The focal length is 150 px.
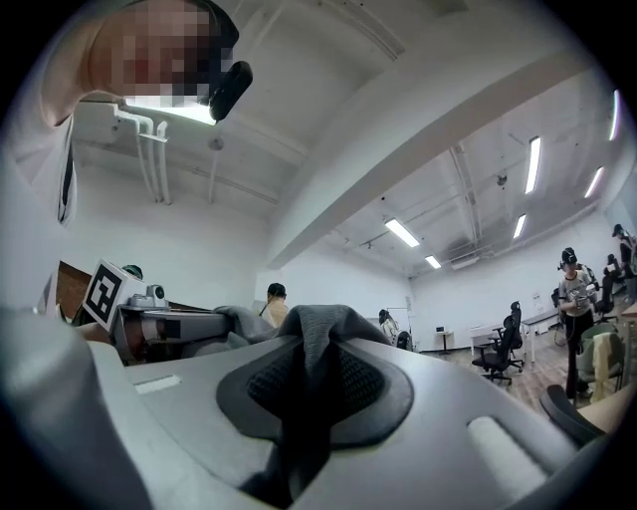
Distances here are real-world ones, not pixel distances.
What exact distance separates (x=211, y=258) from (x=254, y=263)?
2.380 feet

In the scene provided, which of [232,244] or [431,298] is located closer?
[232,244]

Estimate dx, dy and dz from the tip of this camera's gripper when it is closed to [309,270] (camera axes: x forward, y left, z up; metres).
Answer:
(3.040, 0.177, -0.222)

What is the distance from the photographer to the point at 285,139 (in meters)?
1.722

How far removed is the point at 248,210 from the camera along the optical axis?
109.66 inches

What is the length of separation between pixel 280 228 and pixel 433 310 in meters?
6.166

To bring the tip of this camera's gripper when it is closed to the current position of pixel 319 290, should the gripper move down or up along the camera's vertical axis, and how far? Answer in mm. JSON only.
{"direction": "down", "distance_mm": 650}

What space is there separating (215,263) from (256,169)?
5.516 ft

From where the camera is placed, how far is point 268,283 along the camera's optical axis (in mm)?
2363

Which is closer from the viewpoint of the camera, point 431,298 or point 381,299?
point 381,299

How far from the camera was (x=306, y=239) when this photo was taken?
1715mm

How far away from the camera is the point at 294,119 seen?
156.1cm

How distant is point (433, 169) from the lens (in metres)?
2.041

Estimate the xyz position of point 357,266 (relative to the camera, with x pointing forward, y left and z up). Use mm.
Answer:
(4149, -1125, -256)

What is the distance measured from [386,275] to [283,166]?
451.5 cm

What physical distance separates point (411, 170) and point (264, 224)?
2.679 m

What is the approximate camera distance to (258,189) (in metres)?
2.448

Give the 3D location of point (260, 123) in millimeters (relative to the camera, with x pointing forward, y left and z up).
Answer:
(1536, 763, 1785)

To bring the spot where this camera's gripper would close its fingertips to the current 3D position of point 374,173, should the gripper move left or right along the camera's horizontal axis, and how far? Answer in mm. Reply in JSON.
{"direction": "right", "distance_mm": 405}

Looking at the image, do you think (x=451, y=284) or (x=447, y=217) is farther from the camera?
(x=451, y=284)

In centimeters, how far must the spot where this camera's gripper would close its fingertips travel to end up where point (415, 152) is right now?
116.2

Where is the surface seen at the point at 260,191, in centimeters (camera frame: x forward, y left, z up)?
(246.3, 102.3, 116.8)

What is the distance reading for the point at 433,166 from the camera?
199.5 centimetres

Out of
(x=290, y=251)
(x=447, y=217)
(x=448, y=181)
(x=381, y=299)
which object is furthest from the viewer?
(x=381, y=299)

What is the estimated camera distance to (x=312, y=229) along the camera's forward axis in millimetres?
1554

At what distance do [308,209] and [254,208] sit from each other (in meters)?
1.695

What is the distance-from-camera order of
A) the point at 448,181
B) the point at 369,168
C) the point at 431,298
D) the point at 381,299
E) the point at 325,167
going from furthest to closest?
the point at 431,298 → the point at 381,299 → the point at 448,181 → the point at 325,167 → the point at 369,168
